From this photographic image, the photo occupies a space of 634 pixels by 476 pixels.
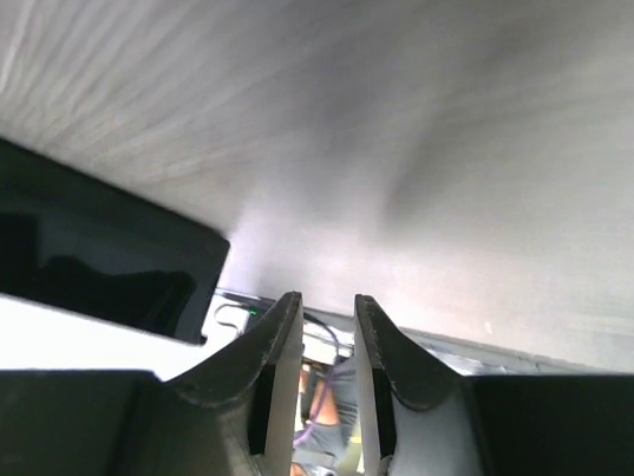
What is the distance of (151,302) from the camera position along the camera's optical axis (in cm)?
19.4

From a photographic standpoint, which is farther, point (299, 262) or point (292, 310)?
point (299, 262)

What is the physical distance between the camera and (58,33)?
0.261 ft

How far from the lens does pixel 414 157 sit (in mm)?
83

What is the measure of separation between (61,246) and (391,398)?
0.156 meters

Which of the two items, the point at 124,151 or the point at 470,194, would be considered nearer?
the point at 470,194

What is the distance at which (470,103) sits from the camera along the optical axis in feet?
0.203

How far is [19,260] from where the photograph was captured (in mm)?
170

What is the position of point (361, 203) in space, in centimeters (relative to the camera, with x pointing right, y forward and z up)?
(1.1, 11.6, 0.9)

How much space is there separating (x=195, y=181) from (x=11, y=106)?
0.170 feet

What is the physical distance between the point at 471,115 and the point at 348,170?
37 mm

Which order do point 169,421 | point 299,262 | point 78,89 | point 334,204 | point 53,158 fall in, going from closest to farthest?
point 169,421 → point 78,89 → point 334,204 → point 53,158 → point 299,262

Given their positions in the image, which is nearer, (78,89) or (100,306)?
(78,89)

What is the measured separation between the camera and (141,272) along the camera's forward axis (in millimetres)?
191

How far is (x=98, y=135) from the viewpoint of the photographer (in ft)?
0.423

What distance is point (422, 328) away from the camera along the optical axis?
363 mm

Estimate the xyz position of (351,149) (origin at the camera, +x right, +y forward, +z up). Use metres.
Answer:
(0.007, 0.088, 0.017)

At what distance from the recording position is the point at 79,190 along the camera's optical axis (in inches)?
6.96

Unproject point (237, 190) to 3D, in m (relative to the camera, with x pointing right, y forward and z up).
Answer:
(-0.024, 0.140, 0.014)

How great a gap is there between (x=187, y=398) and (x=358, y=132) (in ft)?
0.177

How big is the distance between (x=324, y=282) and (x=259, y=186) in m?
0.159

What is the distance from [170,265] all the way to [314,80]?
147 mm

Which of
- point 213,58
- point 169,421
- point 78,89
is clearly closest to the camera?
point 169,421
